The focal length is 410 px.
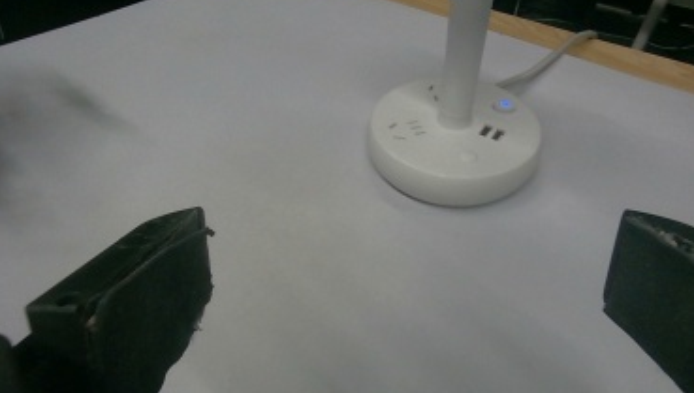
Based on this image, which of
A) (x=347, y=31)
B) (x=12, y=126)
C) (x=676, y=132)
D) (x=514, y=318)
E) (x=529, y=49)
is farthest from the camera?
(x=347, y=31)

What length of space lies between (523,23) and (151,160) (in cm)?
44.6

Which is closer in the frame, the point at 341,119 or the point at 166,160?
the point at 166,160

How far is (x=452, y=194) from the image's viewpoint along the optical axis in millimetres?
247

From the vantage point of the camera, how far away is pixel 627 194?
10.30 inches

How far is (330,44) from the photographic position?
0.42 metres

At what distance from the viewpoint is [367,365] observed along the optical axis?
0.20m

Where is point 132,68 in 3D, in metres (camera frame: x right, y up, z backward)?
(-0.209, 0.125, -0.407)

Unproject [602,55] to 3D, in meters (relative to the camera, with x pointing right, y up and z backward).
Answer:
(0.277, 0.153, -0.430)

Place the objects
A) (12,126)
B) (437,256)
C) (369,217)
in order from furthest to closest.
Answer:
(12,126)
(369,217)
(437,256)

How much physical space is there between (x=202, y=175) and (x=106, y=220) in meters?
0.07

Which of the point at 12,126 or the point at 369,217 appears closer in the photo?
the point at 369,217

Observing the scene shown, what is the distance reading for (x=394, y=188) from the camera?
0.28 m

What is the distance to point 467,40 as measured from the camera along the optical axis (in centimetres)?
22.9

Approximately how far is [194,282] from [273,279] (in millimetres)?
155

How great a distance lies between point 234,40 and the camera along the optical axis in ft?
1.44

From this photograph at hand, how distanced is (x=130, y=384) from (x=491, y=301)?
189 millimetres

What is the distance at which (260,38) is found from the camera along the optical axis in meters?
0.44

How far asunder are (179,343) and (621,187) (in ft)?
0.95

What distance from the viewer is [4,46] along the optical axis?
0.45 metres

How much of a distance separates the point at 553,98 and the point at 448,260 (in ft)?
0.66

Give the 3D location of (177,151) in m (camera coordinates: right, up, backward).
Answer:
(-0.128, 0.034, -0.315)

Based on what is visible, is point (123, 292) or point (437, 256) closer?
point (123, 292)
